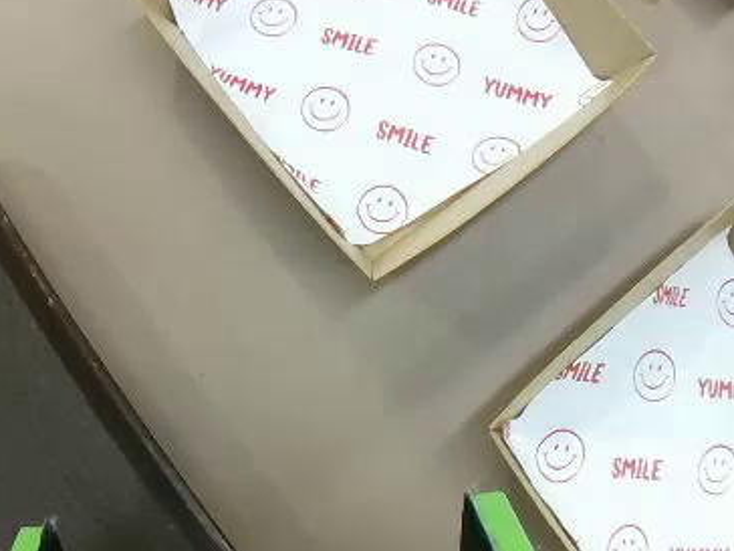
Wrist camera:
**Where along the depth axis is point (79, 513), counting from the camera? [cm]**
Maybe 23.2 cm.

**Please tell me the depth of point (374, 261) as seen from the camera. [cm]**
Roughly 25.6 cm.

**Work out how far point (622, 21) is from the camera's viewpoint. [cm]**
It's roughly 24.9 cm from the lens.

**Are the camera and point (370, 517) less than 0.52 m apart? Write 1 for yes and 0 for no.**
1

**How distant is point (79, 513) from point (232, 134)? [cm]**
I get 14.9 cm.

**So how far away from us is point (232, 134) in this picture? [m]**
Roughly 0.265 m.

